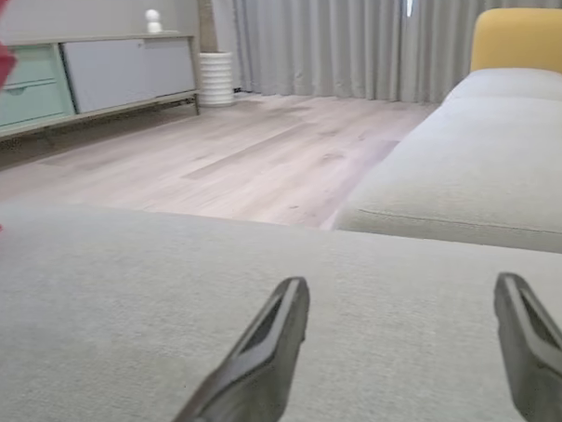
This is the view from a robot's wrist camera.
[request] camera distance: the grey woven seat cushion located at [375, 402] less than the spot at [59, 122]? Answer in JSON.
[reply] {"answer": true}
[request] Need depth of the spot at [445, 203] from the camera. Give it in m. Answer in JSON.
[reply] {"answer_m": 0.612}
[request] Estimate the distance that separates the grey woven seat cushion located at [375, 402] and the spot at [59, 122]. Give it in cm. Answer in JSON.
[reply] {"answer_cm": 246.7}
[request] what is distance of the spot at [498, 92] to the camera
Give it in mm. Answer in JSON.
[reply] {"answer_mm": 1577}
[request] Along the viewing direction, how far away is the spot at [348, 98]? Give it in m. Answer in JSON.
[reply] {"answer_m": 3.852}
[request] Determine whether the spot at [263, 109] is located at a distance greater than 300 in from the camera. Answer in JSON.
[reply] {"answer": false}
